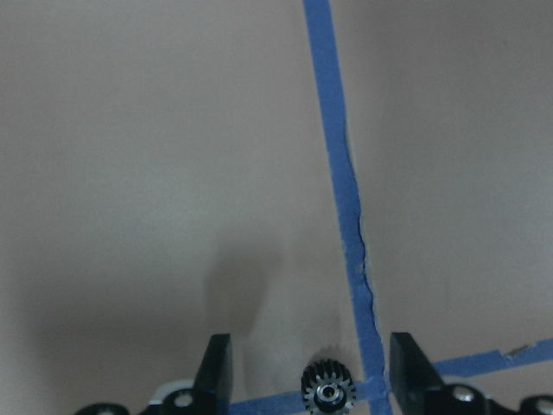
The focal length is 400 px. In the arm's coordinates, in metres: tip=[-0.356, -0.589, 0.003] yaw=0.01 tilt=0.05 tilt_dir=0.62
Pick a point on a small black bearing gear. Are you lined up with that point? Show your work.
Small black bearing gear: at (327, 390)
Where the gripper would land: (307, 343)
Error right in the picture ≈ 0.007 m
Error up in the picture ≈ -0.017 m
Picture right, in the arm's axes = (cos(yaw), sin(yaw)) = (cos(0.01), sin(0.01)) = (1.000, 0.010)
Picture up, in the arm's axes = (-sin(yaw), cos(yaw)) = (-0.010, 1.000)
Move = error right · picture right + error up · picture up = 0.007 · (1.000, 0.010) + (-0.017) · (-0.010, 1.000) = (0.007, -0.017) m
New position = tip + move = (-0.356, -0.589) + (0.007, -0.017) = (-0.349, -0.606) m
Distance to move = √(0.007² + (-0.017)²) = 0.018 m
Lined up (within 0.02 m)? 0.018 < 0.02, so yes
